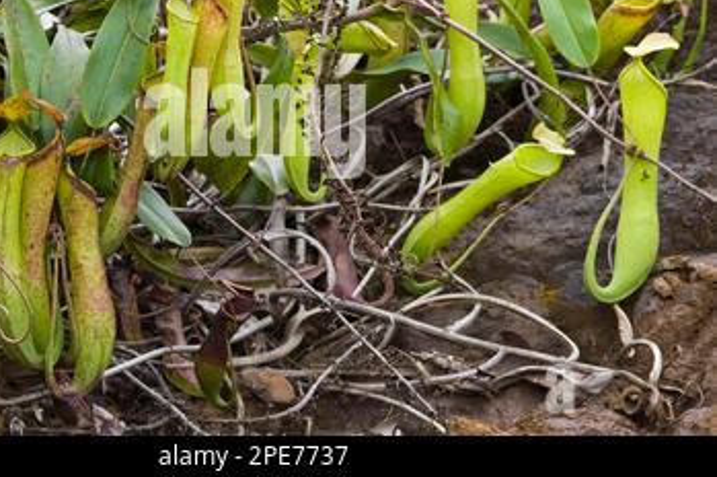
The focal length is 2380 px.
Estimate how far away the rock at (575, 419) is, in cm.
157.4
